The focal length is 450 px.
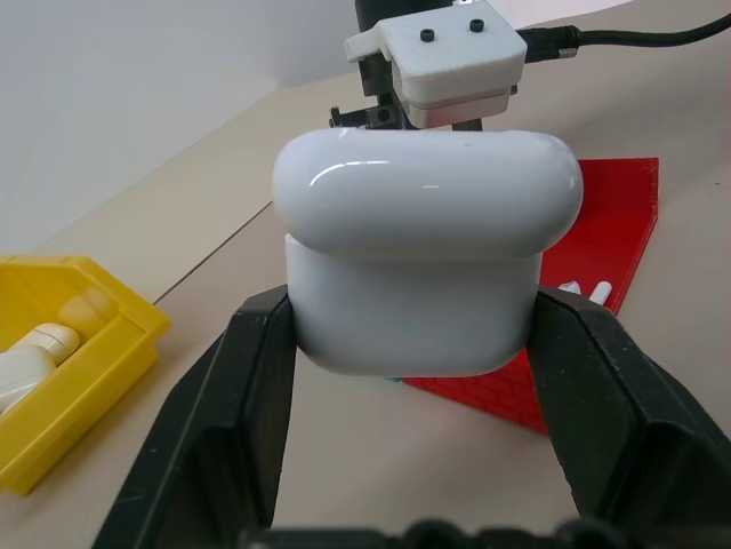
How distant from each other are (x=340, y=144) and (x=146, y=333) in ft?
0.738

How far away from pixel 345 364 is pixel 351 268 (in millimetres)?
21

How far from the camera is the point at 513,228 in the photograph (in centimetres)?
6.9

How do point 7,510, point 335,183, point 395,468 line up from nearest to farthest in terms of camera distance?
point 335,183, point 395,468, point 7,510

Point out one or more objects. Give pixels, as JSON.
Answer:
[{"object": "white case", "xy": [422, 262]}]

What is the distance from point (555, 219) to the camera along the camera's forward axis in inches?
2.73

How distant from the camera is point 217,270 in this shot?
0.353 metres

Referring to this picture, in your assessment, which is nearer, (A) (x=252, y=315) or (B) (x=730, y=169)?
(A) (x=252, y=315)

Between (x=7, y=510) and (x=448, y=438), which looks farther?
(x=7, y=510)

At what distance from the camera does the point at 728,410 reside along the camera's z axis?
0.138 m

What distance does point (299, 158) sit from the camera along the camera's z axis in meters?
0.069

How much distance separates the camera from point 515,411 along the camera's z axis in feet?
0.531

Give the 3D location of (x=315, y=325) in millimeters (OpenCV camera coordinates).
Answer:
(-10, 10, 89)

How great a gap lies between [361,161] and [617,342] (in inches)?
1.92

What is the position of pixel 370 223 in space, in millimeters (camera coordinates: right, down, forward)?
(1, -8, 69)

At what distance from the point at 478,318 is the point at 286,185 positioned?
0.143 ft

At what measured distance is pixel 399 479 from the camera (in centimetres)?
16.2

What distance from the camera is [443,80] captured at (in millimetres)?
153
